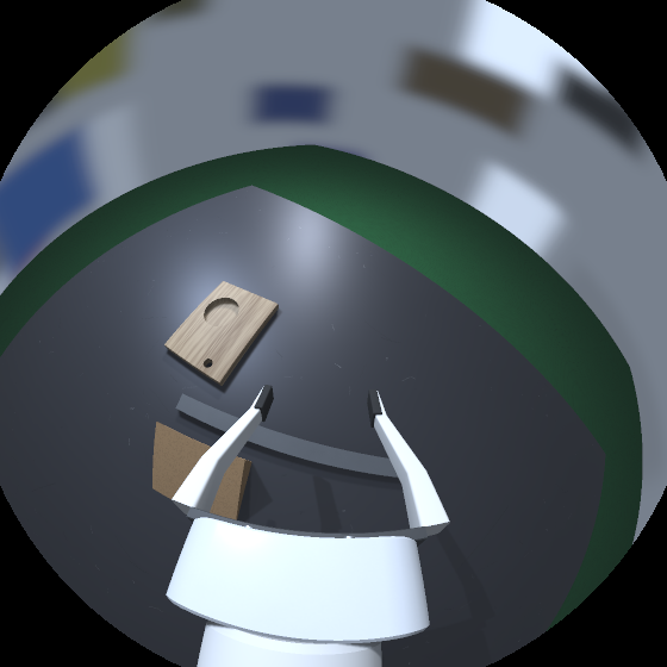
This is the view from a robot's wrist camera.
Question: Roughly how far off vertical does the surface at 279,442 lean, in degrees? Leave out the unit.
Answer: 89

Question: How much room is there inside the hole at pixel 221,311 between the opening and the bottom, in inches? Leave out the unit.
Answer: 0.3

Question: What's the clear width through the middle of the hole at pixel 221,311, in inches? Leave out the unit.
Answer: 1.8

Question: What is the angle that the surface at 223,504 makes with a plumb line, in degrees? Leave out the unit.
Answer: 67

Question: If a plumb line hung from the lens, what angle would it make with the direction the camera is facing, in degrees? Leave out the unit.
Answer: 36

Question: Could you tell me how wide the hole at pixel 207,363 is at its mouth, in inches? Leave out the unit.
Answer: 0.4

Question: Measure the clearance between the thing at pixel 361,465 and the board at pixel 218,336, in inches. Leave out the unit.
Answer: 1.0

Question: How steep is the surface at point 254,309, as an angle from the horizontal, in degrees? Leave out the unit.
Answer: 0

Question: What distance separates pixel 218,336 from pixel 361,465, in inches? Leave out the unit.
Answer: 7.8

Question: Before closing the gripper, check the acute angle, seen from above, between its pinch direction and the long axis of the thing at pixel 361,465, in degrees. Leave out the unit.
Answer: 11

